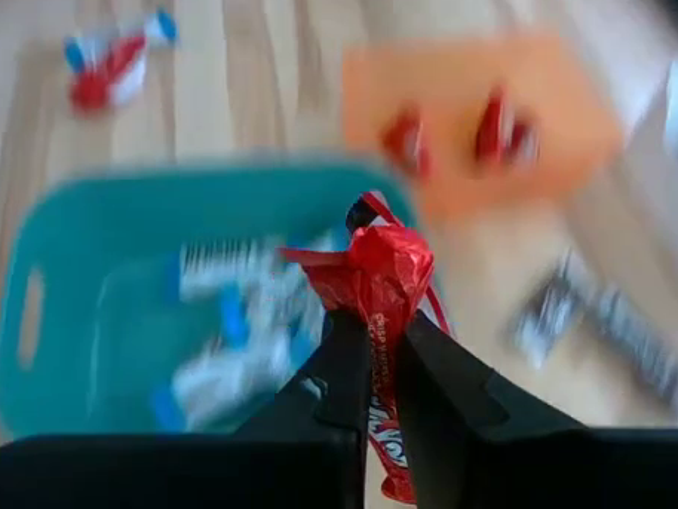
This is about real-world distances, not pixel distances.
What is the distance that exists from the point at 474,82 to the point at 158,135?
10.11 inches

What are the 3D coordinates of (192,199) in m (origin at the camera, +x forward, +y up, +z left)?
(0.281, 0.032, 0.085)

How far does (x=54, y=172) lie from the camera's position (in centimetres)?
34.9

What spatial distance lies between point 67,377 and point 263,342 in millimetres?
104

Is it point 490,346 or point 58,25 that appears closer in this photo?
point 490,346

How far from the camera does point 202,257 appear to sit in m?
0.311

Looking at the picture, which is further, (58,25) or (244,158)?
(58,25)

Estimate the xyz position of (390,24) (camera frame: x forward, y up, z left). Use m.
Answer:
(0.477, 0.229, -0.052)

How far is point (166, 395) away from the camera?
0.251 metres

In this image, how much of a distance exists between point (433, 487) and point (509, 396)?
2.1cm

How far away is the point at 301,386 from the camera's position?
0.228ft

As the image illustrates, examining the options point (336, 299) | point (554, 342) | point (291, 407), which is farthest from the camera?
point (554, 342)

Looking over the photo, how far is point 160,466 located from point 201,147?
1.204ft

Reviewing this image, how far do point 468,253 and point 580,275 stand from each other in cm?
8.6

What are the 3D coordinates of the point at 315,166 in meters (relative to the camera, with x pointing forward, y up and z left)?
(0.277, 0.050, 0.013)

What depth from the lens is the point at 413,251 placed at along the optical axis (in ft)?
0.338

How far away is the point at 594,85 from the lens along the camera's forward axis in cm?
46.4

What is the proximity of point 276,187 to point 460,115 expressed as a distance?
0.213 meters

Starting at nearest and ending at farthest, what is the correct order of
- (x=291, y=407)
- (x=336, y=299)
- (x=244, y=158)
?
(x=291, y=407) → (x=336, y=299) → (x=244, y=158)

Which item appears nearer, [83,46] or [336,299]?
[336,299]

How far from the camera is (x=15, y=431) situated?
19.4cm

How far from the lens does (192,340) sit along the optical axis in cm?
29.6

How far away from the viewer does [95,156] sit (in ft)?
1.180
